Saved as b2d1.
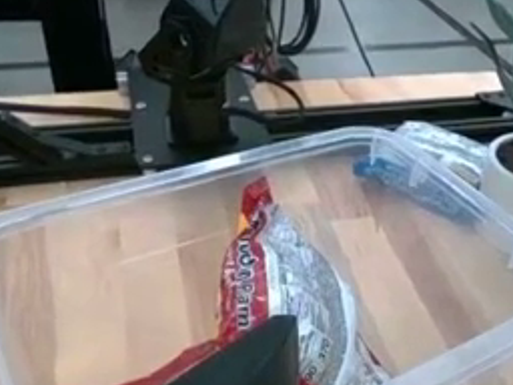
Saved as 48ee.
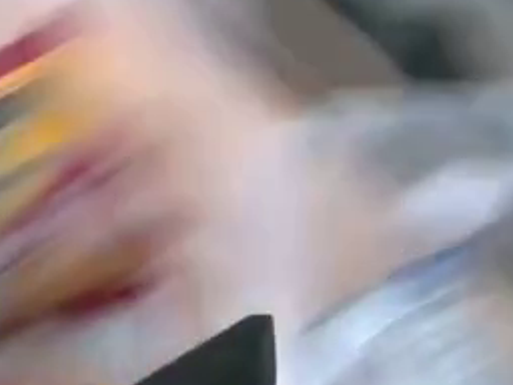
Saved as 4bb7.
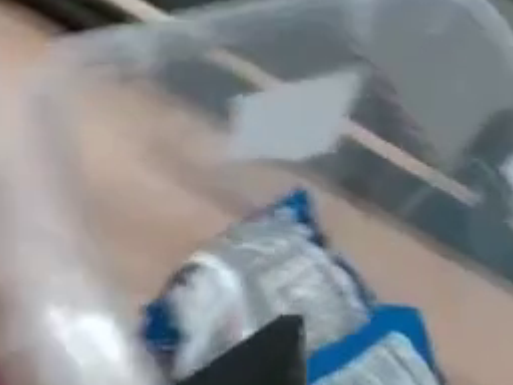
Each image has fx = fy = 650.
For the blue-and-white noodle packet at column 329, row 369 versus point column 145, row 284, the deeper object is point column 145, row 284.
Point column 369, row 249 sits 14.0 in from the camera.
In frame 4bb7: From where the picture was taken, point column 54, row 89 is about 8.2 in away.
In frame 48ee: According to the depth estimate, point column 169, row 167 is 15.3 in from the camera.
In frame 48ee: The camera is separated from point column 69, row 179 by 11.0 in.
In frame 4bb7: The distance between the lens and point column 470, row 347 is 13.4 in.
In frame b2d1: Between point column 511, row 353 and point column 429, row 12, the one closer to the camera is point column 511, row 353.
